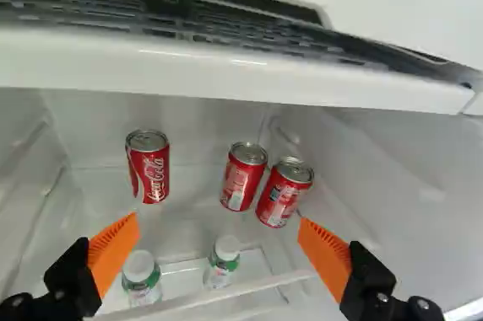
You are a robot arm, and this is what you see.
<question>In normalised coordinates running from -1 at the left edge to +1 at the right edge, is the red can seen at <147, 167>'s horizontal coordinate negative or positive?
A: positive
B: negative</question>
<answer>B: negative</answer>
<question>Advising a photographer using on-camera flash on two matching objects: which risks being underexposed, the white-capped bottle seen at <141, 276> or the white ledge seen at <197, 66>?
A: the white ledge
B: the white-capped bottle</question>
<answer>B: the white-capped bottle</answer>
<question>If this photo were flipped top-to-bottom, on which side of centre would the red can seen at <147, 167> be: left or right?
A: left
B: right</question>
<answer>A: left</answer>
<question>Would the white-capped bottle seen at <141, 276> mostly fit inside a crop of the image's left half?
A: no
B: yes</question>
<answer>B: yes</answer>
